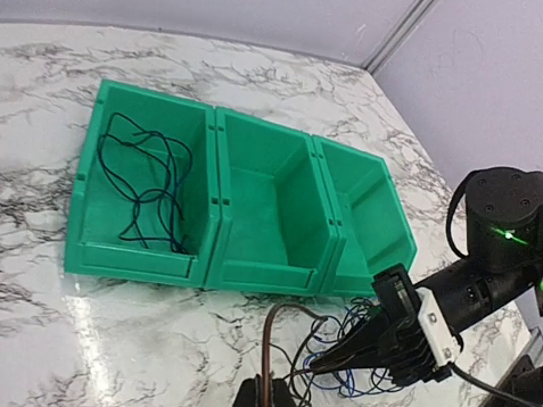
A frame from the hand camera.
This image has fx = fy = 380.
Camera-to-point at column 175, row 177 range?
=> 409 mm
Camera-to-green bin at column 150, row 262 range?
=> 301 mm
Camera-to-point at column 54, row 385 range?
=> 241 mm
Camera-to-point at column 296, row 201 range?
=> 428 mm
